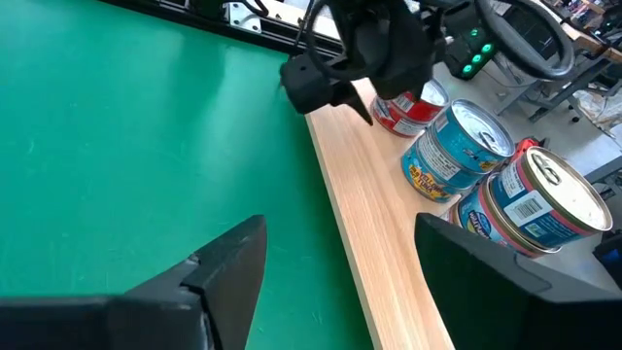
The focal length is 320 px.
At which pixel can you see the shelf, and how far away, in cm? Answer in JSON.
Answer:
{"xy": [360, 242], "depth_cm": 30.4}

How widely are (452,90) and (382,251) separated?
9.787 ft

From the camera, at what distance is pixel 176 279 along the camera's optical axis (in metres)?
0.063

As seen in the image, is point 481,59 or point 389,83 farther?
point 481,59

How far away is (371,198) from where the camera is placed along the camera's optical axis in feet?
1.130

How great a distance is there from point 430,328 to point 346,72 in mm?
238

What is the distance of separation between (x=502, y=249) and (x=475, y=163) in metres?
0.288

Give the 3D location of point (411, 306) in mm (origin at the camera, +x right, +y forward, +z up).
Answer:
(91, 284, -118)

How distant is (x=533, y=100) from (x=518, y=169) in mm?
3447

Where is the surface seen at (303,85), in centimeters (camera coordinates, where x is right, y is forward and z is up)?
(-0.7, 29.3, 8.4)

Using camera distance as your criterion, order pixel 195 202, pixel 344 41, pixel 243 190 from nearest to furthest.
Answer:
pixel 344 41 → pixel 195 202 → pixel 243 190

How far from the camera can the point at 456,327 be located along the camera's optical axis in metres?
0.082

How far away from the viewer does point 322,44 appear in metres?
0.581

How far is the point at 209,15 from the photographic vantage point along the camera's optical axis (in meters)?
0.480

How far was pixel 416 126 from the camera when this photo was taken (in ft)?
1.389

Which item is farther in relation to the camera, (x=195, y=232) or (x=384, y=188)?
(x=384, y=188)

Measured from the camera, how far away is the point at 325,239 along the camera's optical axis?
0.345 metres

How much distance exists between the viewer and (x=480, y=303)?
0.072 metres
